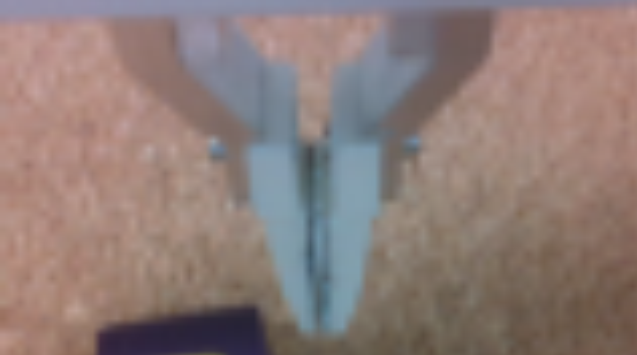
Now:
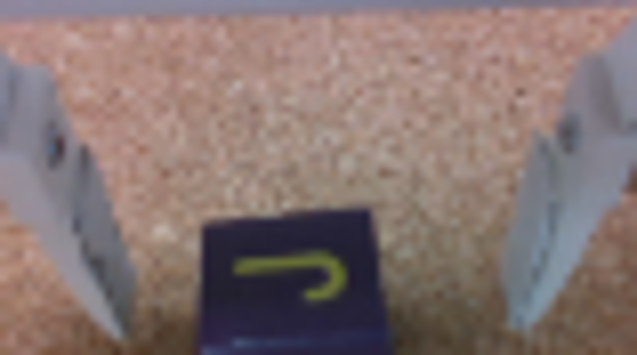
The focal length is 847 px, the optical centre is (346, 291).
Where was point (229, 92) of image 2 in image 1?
[141, 158]
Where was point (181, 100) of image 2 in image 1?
[94, 169]
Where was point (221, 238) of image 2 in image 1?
[115, 343]
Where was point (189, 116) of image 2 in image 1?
[102, 186]
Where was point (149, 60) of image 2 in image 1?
[62, 125]
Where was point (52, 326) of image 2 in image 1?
out of view
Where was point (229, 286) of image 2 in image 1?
out of view
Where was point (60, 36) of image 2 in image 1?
out of view
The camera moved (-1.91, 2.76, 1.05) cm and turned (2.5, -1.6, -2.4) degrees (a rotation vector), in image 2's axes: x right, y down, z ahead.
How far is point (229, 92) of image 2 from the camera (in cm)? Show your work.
Match in image 1: (141, 158)
Lens distortion: small
Without the rotation = (141, 158) rotated by (-2.5, 1.6, 2.4) degrees = (172, 188)
Shift in y = 188 − 92 = 96 px
Pixels from centre = 188 − 291 = -103 px
Depth = (focal length × move down − pixels from centre × move ahead) / shift = (847 × 2.76 − (-103) × 1.05) / 96 = (2337.72 − (-108.15)) / 96 = 2445.87 / 96 = 25.5 cm
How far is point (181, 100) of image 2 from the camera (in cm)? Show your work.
Match in image 1: (94, 169)
Lens distortion: small
Without the rotation = (94, 169) rotated by (-2.5, 1.6, 2.4) degrees = (125, 198)
Shift in y = 198 − 100 = 98 px
Pixels from centre = 198 − 291 = -93 px
Depth = (focal length × move down − pixels from centre × move ahead) / shift = (847 × 2.76 − (-93) × 1.05) / 98 = (2337.72 − (-97.65)) / 98 = 2435.37 / 98 = 24.9 cm
